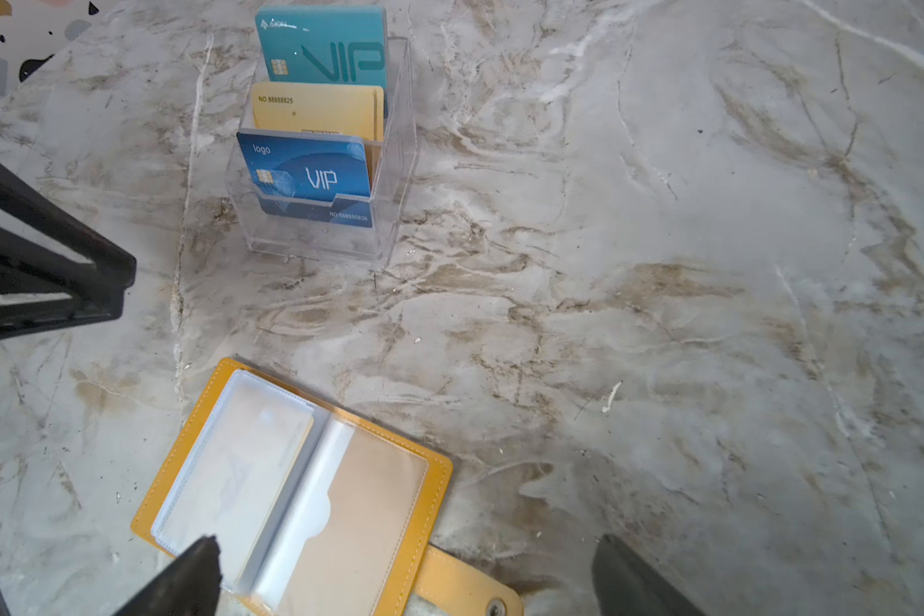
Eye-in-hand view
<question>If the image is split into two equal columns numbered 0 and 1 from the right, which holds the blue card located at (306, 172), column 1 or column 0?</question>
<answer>column 1</answer>
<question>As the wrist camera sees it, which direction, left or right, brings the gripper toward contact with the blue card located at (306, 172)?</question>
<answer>left</answer>
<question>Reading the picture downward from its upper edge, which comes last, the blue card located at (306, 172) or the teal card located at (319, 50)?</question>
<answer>the blue card</answer>
